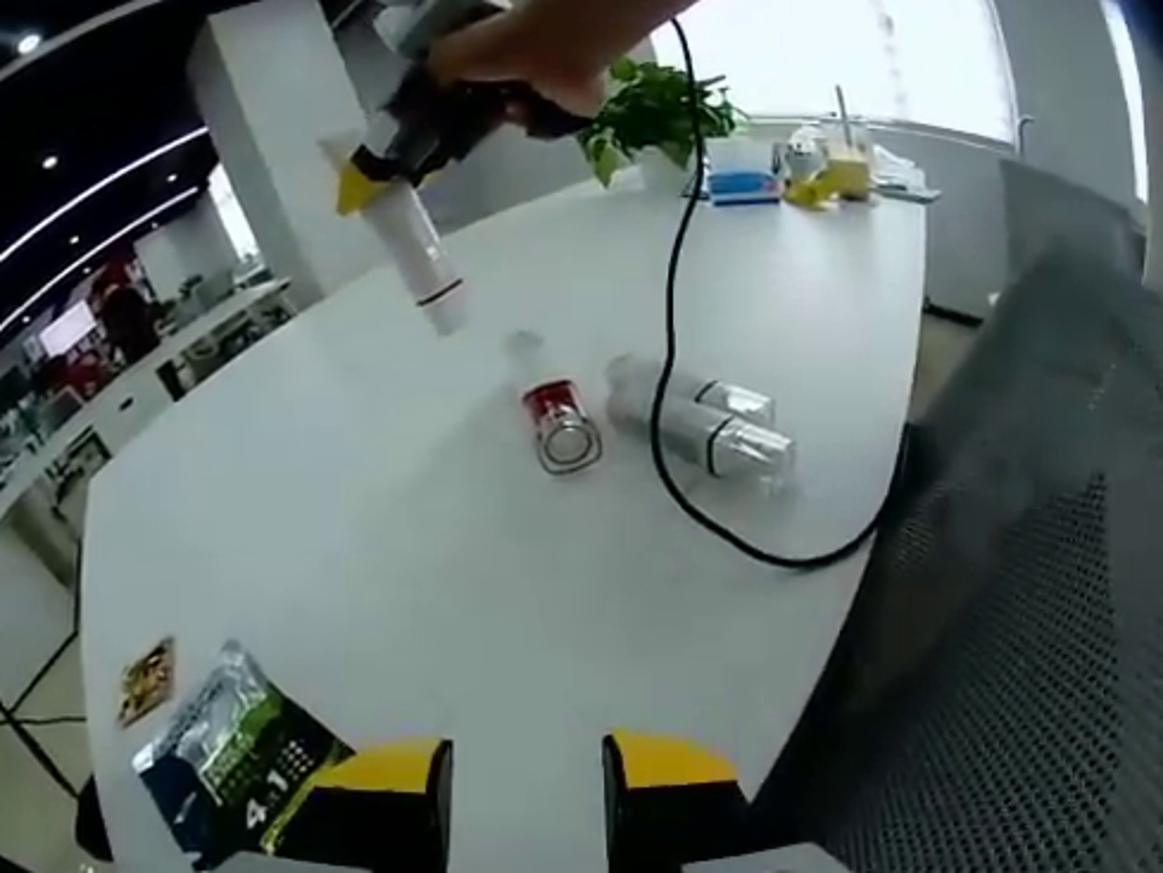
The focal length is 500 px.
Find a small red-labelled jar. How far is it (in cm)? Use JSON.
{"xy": [562, 424], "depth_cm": 29.6}
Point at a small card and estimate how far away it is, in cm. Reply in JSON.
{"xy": [148, 676], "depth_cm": 28.2}
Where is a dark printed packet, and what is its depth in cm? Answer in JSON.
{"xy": [231, 752], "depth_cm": 21.6}
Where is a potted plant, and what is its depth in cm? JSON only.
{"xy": [662, 117], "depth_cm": 80.3}
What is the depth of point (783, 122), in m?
1.573
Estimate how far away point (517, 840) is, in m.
0.159
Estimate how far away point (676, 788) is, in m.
0.082
